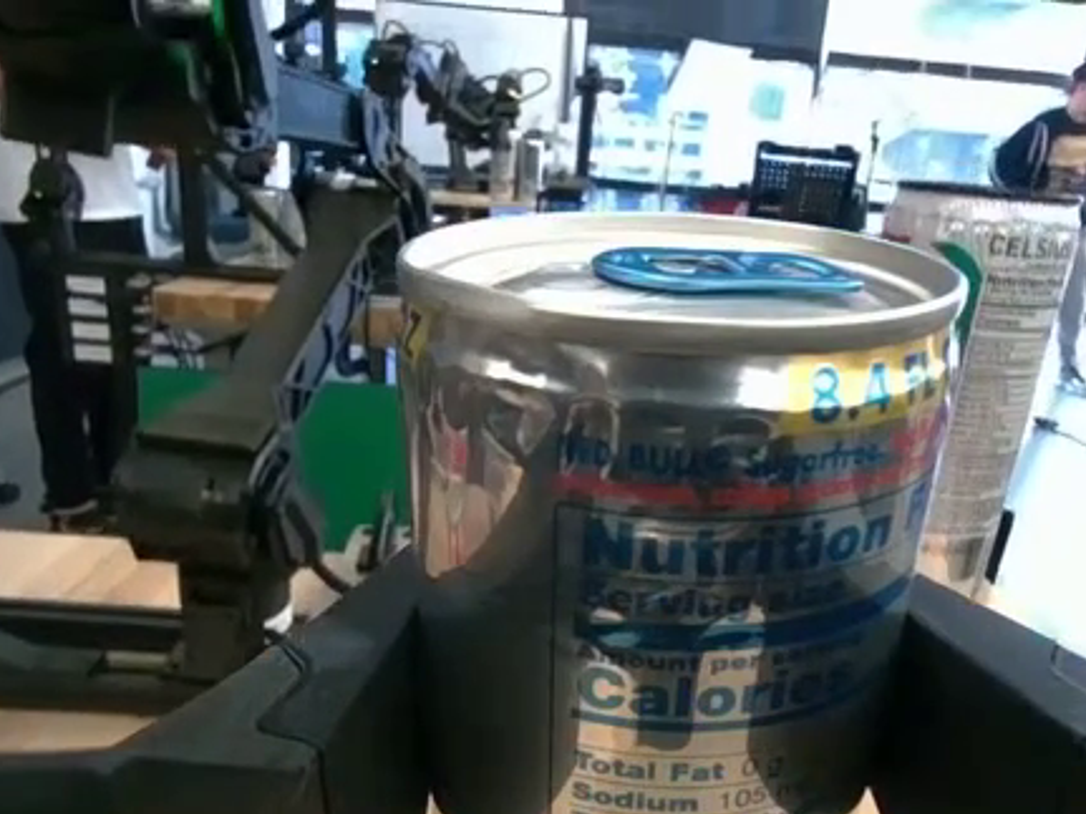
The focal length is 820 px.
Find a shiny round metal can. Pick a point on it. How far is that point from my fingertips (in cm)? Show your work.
Where the fingertips would meet: at (662, 584), depth ≈ 10.9 cm
Shiny round metal can: at (674, 444), depth ≈ 6.2 cm
Forward = object depth − fingertip depth = 6.2 − 10.9 = -4.7 cm
Right of the fingertips ≈ -0.4 cm
Down from the fingertips ≈ -1.8 cm
Straight-line distance = √(forward² + right² + down²) = √((-4.7)² + (-0.4)² + (-1.8)²) = 5.0 cm
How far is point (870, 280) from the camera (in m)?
0.079
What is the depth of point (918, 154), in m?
3.767
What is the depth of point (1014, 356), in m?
0.246
